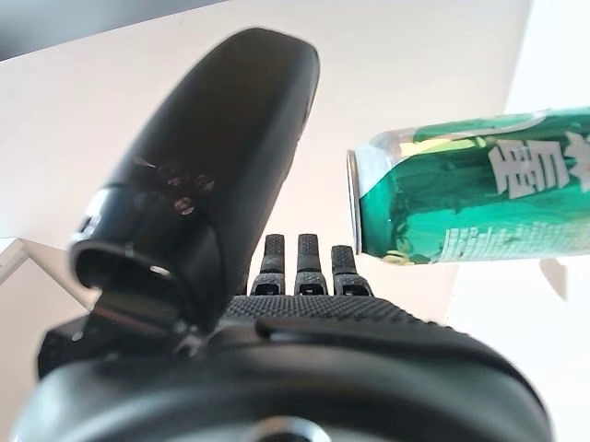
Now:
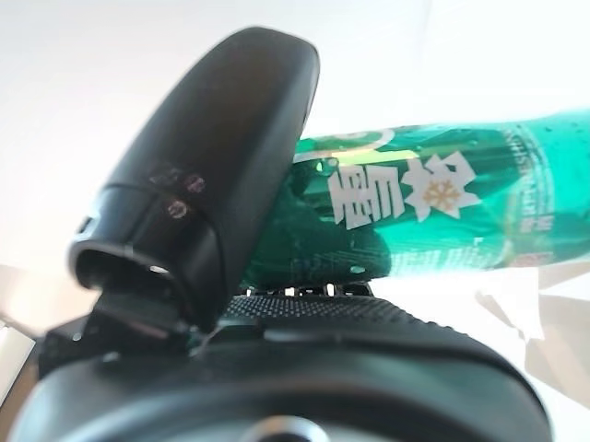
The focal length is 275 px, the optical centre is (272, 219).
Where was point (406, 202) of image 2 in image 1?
[570, 173]
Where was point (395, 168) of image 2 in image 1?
[556, 143]
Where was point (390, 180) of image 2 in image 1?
[553, 153]
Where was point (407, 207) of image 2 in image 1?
[571, 178]
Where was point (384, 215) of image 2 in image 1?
[549, 186]
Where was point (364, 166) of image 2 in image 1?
[525, 141]
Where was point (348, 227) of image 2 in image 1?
[511, 197]
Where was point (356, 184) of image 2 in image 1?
[518, 157]
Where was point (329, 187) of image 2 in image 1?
[491, 160]
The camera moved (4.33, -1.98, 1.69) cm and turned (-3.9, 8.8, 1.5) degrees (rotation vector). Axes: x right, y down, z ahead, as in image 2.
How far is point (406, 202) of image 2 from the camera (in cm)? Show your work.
Match in image 1: (570, 173)
Lens distortion: small
Corrected for the turn = (570, 173) rotated by (3.9, -8.8, -1.5) degrees = (493, 155)
Disparity in x = 493 - 406 = 87 px
Pixels from centre = 493 - 272 = 221 px
Depth = (focal length * move right - pixels from centre * move ahead) / disparity = (275 * 4.33 - 221 * 1.69) / 87 = (1190.75 - 373.49) / 87 = 817.26 / 87 = 9.4 cm
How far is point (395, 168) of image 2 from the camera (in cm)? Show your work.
Match in image 1: (556, 143)
Lens distortion: small
Corrected for the turn = (556, 143) rotated by (3.9, -8.8, -1.5) degrees = (483, 128)
Disparity in x = 483 - 395 = 88 px
Pixels from centre = 483 - 272 = 211 px
Depth = (focal length * move right - pixels from centre * move ahead) / disparity = (275 * 4.33 - 211 * 1.69) / 88 = (1190.75 - 356.59) / 88 = 834.16 / 88 = 9.5 cm
